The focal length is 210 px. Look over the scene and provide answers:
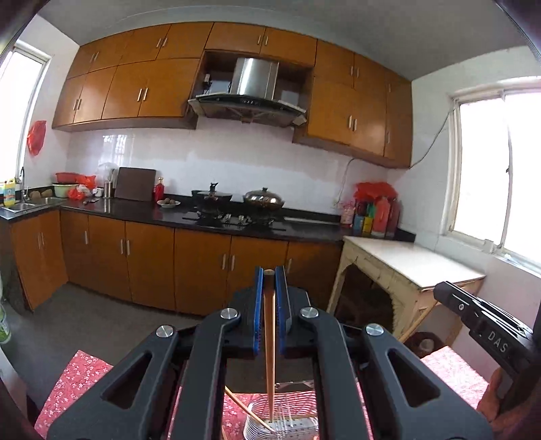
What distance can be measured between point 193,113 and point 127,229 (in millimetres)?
993

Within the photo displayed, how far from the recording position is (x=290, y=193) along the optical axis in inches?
71.22

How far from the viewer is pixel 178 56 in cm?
110.8

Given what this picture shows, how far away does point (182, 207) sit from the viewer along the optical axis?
1555 millimetres

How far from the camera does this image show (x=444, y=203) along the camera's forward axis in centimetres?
118.0

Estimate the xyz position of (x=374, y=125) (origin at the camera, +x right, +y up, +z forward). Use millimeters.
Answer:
(858, 780, 1442)

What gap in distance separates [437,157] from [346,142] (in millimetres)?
813

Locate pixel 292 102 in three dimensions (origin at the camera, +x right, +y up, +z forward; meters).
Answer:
(0.206, 1.050, 1.656)

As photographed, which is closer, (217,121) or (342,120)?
(342,120)

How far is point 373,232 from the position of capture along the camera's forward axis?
1675mm

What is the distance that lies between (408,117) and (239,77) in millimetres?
1544

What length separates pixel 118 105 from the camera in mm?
1110

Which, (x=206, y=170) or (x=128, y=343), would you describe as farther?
(x=206, y=170)

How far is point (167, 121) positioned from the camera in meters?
1.31

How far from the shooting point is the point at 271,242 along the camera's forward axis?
129.7 centimetres

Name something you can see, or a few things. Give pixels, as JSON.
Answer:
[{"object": "red floral cloth", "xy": [74, 382]}, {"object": "wooden chopstick", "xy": [269, 338]}, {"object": "wire utensil basket", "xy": [280, 423]}]

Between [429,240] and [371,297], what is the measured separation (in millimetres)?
708

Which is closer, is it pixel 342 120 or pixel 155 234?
pixel 155 234
